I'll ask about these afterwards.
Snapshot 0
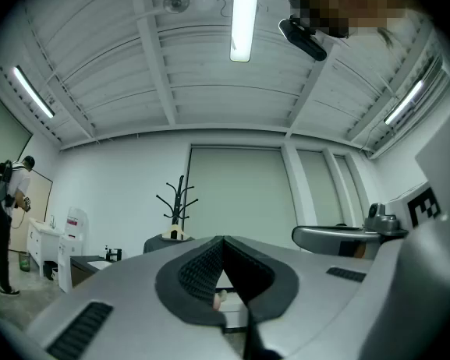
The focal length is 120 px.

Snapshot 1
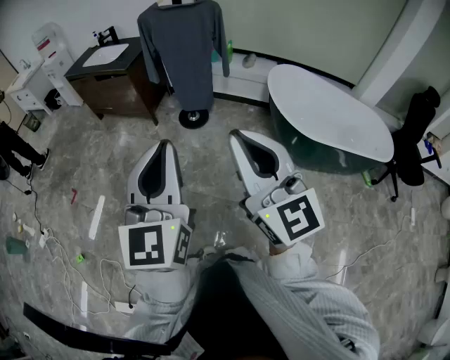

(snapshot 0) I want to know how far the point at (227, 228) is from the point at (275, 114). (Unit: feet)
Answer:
My estimate is 6.3 ft.
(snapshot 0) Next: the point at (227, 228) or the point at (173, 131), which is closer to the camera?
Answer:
I'd say the point at (227, 228).
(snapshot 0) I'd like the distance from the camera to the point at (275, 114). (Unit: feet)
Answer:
5.6 ft, roughly.
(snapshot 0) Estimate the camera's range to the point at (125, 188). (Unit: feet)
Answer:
The camera is 4.6 ft from the point at (125, 188).
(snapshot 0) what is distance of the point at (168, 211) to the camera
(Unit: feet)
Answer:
The camera is 4.3 ft from the point at (168, 211).
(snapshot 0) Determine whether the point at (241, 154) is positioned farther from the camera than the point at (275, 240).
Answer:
Yes.
